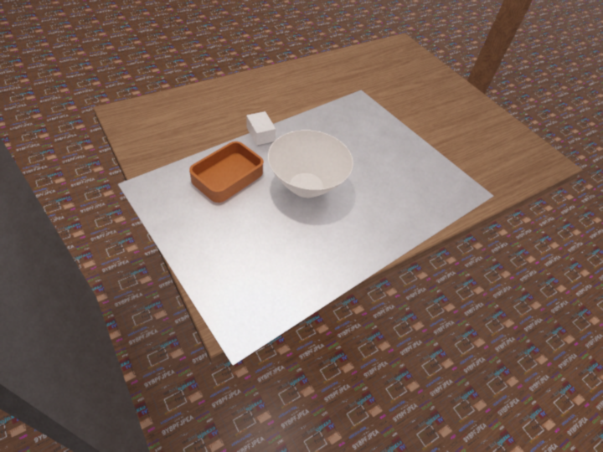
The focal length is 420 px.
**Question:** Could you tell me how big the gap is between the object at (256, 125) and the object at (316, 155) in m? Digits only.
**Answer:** 0.08

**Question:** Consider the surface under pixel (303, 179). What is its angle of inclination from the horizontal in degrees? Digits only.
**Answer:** 0

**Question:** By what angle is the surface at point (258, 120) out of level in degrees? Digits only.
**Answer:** 0

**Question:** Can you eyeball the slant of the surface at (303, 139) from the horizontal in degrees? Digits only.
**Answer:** 62

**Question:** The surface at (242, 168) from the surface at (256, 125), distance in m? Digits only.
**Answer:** 0.11

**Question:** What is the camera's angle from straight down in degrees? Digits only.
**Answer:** 38

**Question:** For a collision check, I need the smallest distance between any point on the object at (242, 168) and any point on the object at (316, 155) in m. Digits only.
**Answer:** 0.03

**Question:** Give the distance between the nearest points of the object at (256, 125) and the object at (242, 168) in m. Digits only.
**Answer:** 0.04

